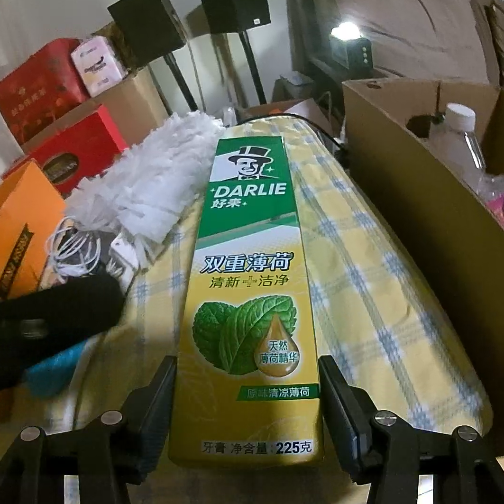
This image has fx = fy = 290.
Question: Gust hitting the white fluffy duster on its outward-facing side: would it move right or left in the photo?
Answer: Right.

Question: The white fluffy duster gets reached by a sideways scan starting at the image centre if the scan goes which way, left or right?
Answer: Left.

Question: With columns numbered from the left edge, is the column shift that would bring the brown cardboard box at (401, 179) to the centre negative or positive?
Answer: Negative.

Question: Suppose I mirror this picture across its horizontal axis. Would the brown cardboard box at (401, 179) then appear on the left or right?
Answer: Right.

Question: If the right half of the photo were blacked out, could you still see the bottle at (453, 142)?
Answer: No.

